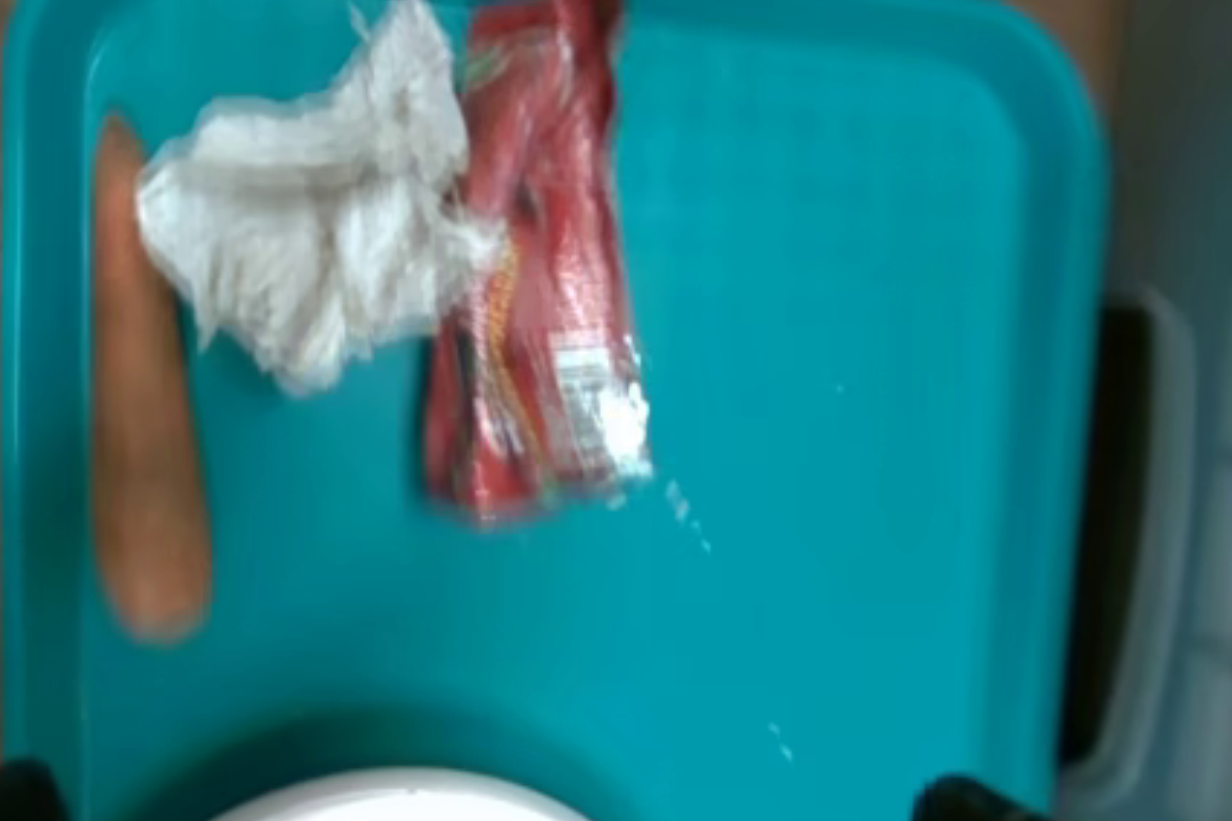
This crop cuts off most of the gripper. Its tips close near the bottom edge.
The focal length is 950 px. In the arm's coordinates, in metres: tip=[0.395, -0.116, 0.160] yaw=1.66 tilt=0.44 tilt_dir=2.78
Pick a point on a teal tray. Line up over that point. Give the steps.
Teal tray: at (717, 654)
Where the gripper would land: (366, 563)
Offset right in the picture ≈ 0.106 m
Offset up in the picture ≈ -0.030 m
Picture right, in the arm's axes = (cos(yaw), sin(yaw)) = (cos(1.66), sin(1.66)) = (-0.089, 0.996)
Picture up, in the arm's axes = (-sin(yaw), cos(yaw)) = (-0.996, -0.089)
Move = offset right × picture right + offset up × picture up = 0.106 × (-0.089, 0.996) + (-0.030) × (-0.996, -0.089) = (0.020, 0.108) m
Target = tip + move = (0.395, -0.116) + (0.020, 0.108) = (0.415, -0.008) m
Distance to move = √(0.020² + 0.108²) = 0.110 m
Lined up already (within 0.02 m)? 0.110 ≥ 0.02, so no
